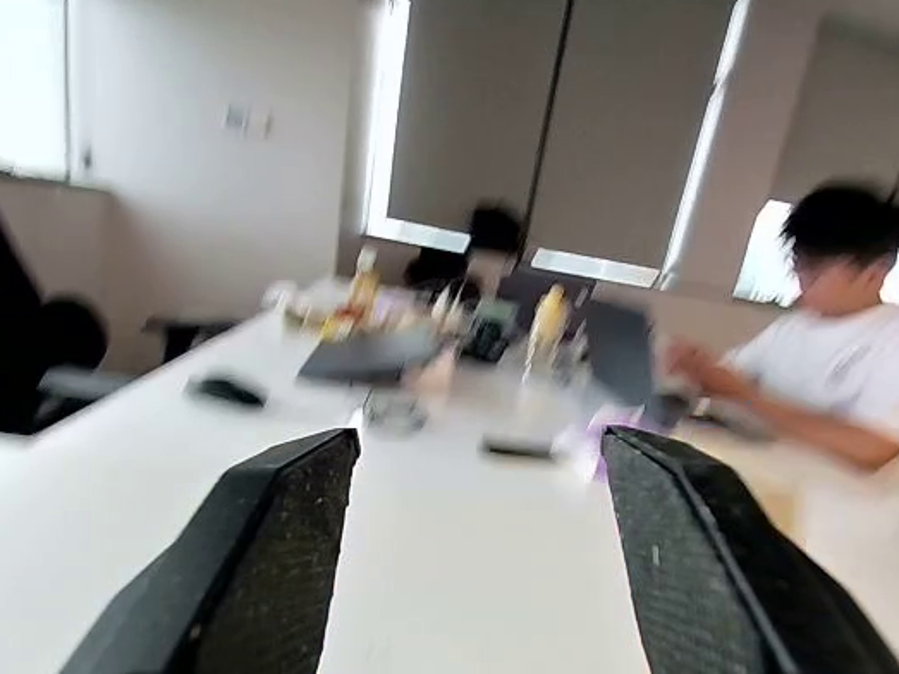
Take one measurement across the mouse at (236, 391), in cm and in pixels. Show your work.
Real span ~ 9.2 cm
Opposite edges: (196, 381), (266, 399)
Apparent span = sqrt((266 - 196)**2 + (399 - 381)**2) = 72 px
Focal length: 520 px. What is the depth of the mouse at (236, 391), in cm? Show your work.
Depth = focal length * real span / apparent span = 520 * 9.2 / 72 = 66.4 cm
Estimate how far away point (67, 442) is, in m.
0.53
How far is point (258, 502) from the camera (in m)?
0.07
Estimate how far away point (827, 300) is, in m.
1.05
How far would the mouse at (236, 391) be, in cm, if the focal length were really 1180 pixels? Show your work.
Depth = focal length * real span / apparent span = 1180 * 9.2 / 72 = 150.8 cm
